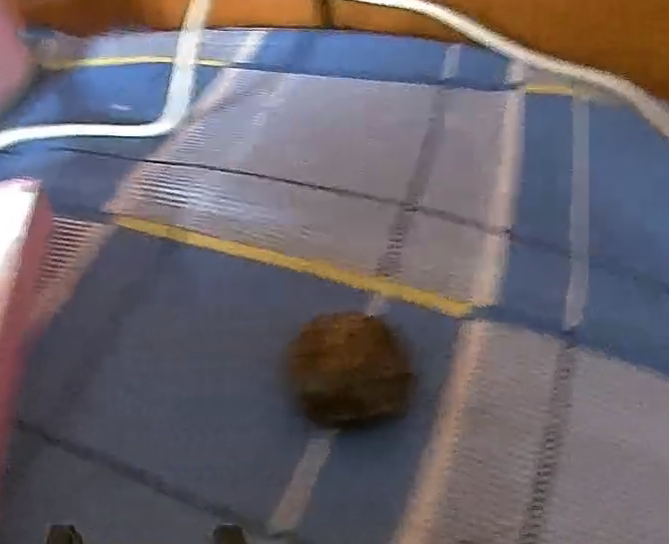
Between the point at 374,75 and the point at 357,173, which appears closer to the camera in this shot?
the point at 357,173

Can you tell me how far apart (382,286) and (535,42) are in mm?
242

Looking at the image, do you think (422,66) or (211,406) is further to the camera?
(422,66)

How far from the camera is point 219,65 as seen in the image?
382mm

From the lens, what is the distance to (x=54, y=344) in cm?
22.8

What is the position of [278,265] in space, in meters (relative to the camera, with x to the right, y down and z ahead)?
(-0.023, -0.002, 0.255)

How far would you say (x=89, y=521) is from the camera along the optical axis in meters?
0.176

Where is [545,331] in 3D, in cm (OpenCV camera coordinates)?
(8.3, 1.9, 23.1)

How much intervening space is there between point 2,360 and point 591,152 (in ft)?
0.935

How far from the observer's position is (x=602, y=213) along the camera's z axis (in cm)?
27.2

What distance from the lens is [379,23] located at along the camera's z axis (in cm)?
40.5

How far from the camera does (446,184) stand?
289 millimetres

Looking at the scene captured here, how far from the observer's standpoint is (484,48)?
1.170ft

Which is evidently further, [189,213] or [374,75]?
[374,75]

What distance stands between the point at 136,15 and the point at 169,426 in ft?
1.254

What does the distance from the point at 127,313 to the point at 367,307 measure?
0.315 feet

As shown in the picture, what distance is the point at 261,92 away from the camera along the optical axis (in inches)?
13.97
